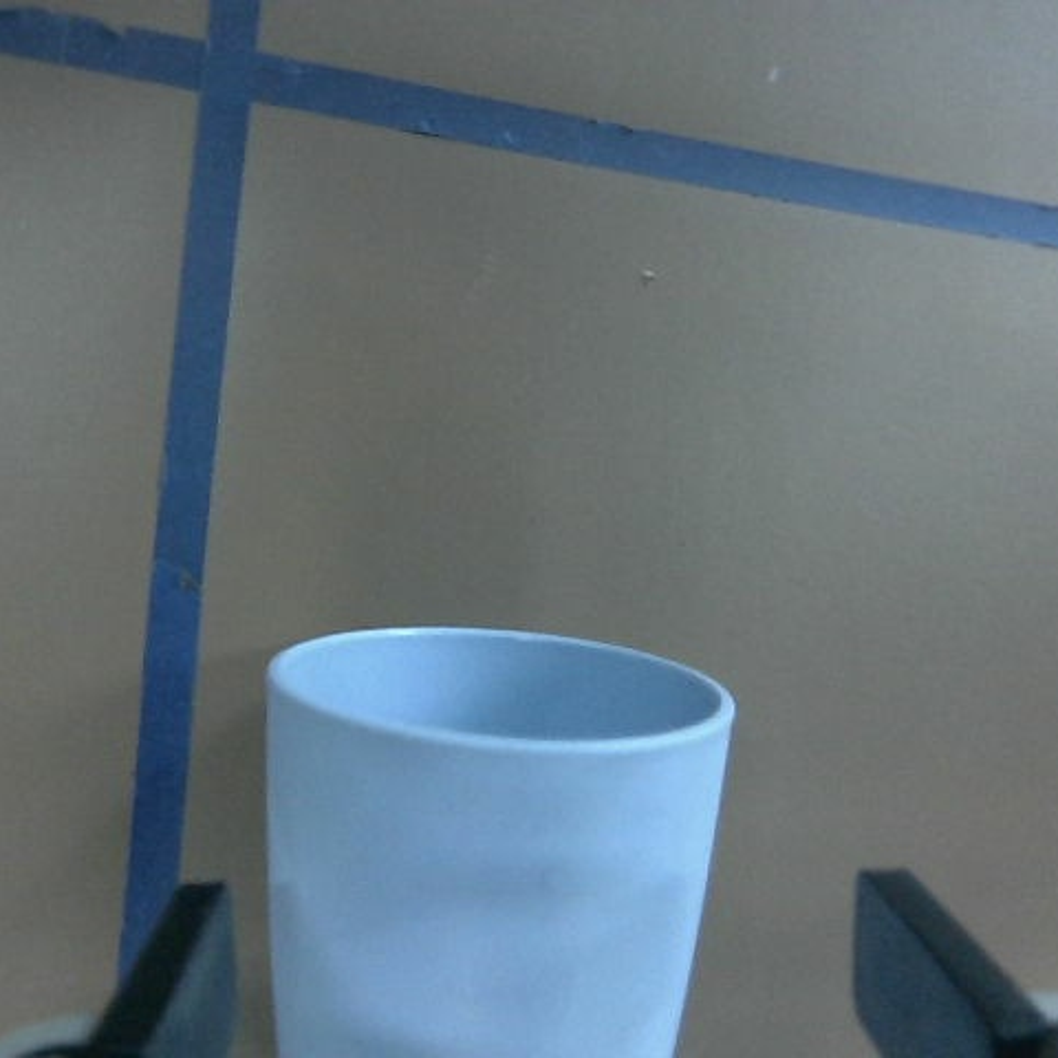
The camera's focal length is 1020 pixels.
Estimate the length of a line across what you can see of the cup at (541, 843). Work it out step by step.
Actual size ~ 7.5 cm
Edge pixels: (270, 843), (713, 843)
Size in pixels = 713 - 270 = 443 px
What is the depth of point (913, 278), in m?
0.24
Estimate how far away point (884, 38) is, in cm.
23.3
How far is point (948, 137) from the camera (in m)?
0.24
